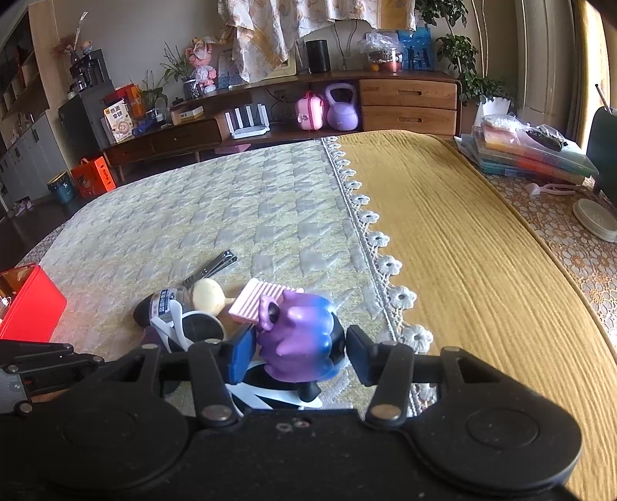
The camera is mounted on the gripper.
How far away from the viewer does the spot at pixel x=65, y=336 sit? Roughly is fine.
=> 22 centimetres
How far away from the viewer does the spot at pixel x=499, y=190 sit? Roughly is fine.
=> 29 centimetres
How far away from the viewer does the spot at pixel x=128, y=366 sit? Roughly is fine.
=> 7 centimetres
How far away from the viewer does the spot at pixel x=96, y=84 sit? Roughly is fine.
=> 159 centimetres
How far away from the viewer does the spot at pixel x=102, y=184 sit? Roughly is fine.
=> 183 centimetres
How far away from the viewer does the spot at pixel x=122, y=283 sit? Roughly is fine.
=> 26 centimetres
